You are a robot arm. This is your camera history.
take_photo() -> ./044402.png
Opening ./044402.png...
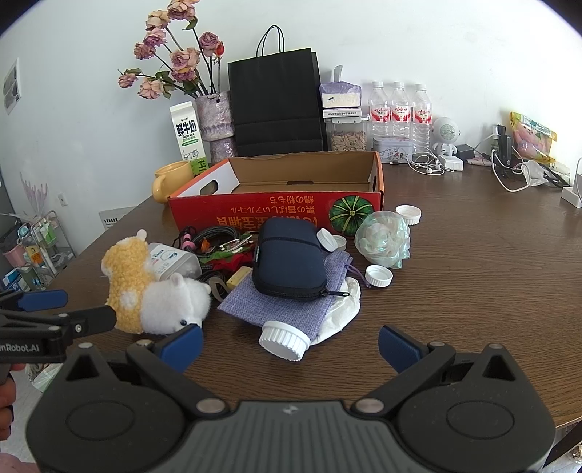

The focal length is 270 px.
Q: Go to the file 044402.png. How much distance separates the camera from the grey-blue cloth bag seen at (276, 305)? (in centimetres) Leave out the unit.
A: 26.0
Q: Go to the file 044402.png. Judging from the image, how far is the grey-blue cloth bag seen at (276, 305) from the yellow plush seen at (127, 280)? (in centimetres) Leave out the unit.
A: 15.5
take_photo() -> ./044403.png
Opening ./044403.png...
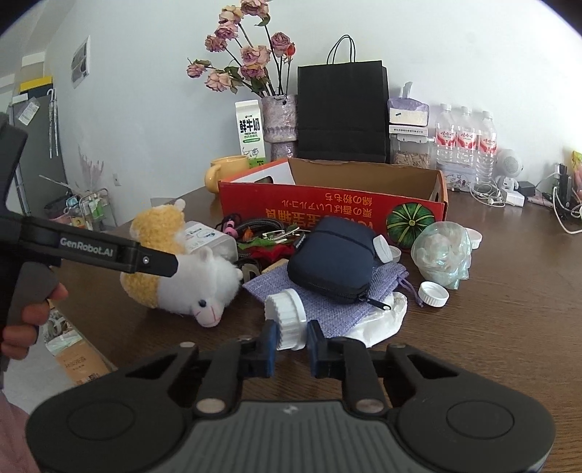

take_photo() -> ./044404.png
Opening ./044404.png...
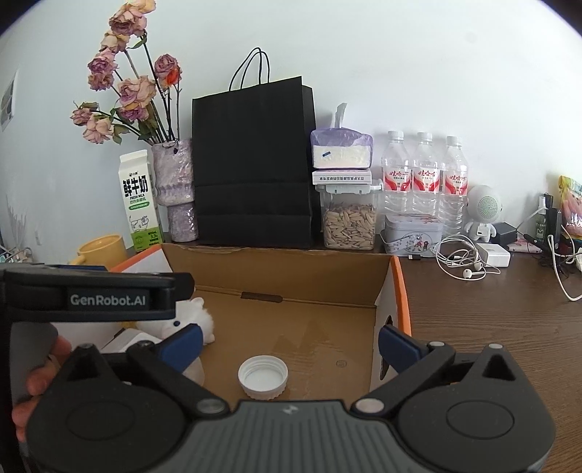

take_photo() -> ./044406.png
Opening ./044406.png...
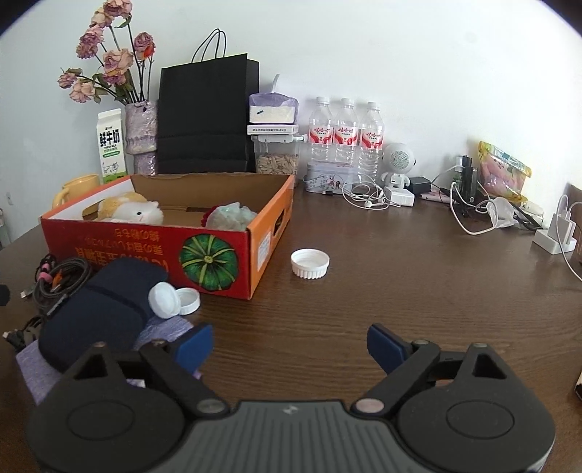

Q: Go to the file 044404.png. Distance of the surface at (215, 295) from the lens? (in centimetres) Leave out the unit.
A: 36.5
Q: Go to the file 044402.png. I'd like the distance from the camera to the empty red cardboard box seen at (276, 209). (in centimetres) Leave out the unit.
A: 36.4
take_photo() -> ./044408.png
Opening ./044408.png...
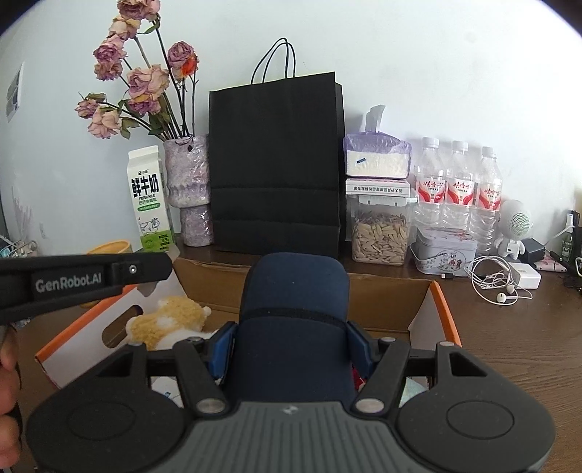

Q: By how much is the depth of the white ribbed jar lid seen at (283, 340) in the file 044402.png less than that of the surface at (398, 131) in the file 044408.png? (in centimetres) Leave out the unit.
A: 25.3
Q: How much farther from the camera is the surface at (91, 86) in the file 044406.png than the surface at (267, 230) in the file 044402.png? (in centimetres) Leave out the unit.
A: 12.8
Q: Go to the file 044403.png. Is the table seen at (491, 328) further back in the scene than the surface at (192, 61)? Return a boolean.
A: false
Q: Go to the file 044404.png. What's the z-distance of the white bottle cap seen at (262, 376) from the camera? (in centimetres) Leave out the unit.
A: 21.1
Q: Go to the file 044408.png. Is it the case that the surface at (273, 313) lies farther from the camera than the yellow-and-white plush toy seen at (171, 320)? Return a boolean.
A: false
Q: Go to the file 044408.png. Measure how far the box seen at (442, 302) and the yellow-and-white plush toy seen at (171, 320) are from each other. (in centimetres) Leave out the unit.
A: 25.1
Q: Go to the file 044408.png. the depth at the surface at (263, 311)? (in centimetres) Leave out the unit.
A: 12.2
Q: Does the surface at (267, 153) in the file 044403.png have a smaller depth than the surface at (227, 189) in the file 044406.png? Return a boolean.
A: false
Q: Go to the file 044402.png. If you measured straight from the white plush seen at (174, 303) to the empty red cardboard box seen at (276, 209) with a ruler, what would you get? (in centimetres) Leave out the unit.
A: 19.2
